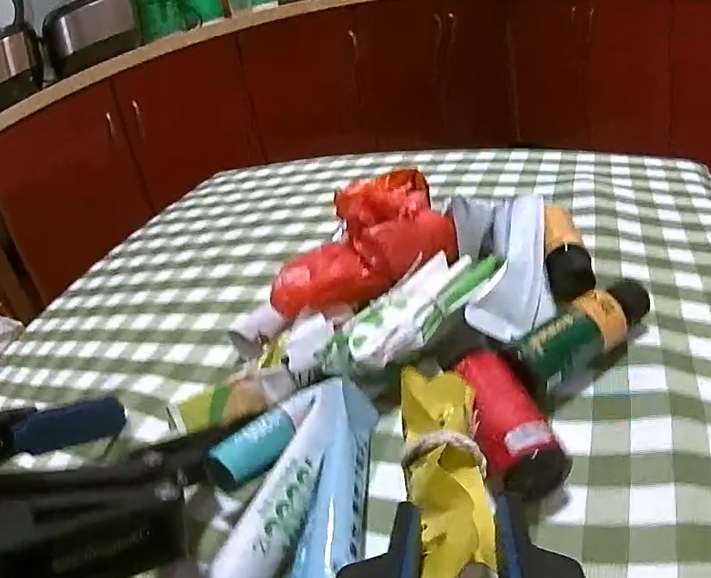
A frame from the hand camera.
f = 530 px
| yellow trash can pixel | Not found |
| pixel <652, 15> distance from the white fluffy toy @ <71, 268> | No white fluffy toy in view |
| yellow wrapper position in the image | <439, 418> |
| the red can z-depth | 15.5 cm |
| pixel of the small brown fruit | Not in the image |
